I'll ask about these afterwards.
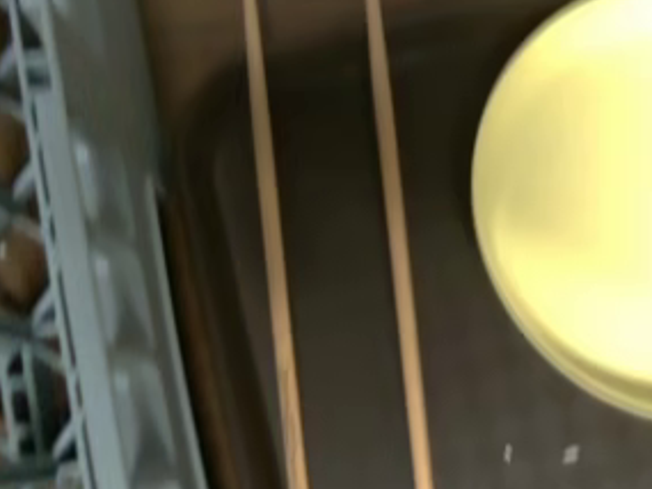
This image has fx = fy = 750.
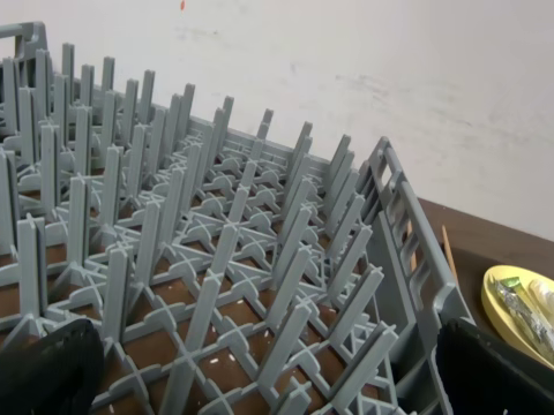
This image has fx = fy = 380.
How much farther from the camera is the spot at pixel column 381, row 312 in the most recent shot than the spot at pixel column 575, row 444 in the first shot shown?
5.3 centimeters

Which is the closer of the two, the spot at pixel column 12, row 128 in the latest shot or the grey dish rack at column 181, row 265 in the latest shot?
the grey dish rack at column 181, row 265 in the latest shot

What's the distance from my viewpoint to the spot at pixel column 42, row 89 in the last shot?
45.7 centimeters

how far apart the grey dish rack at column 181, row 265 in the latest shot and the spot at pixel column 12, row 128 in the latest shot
26.8 centimeters

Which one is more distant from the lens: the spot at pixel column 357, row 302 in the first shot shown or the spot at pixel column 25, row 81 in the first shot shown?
the spot at pixel column 357, row 302 in the first shot shown

